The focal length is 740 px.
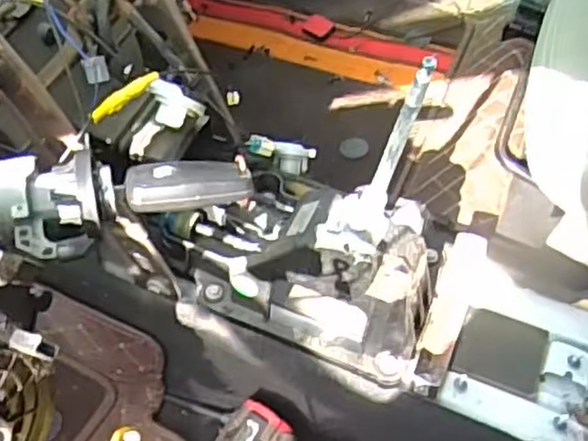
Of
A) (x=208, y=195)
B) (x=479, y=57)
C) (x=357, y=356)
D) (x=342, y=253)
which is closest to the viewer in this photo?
(x=208, y=195)

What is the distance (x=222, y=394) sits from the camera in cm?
77.7

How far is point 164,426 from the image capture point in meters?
0.765

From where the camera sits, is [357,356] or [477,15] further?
[477,15]

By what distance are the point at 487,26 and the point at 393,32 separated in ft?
0.463

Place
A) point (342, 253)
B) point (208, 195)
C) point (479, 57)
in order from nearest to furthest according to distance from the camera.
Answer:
point (208, 195) < point (342, 253) < point (479, 57)

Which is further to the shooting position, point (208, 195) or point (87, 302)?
point (87, 302)

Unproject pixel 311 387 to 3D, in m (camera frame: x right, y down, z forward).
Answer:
(0.017, 0.166, 0.732)

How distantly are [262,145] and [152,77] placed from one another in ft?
0.603

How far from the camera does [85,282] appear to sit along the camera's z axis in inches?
30.01

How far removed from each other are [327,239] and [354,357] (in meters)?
0.147

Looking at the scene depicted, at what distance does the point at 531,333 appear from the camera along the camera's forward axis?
0.763 metres

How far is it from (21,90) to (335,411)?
0.424 metres

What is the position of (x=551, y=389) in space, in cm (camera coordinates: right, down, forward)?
(25.0, 16.4, 72.4)

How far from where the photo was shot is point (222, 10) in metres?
1.174

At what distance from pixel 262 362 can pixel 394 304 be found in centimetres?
15.4

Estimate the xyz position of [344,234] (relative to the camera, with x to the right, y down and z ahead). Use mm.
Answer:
(42, 12, 621)

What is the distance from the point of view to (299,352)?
71.4 centimetres

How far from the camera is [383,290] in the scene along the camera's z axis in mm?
645

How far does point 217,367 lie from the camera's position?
0.746 meters

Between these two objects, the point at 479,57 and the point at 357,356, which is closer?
the point at 357,356

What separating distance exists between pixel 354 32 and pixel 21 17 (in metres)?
0.616

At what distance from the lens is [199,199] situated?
36.4 centimetres
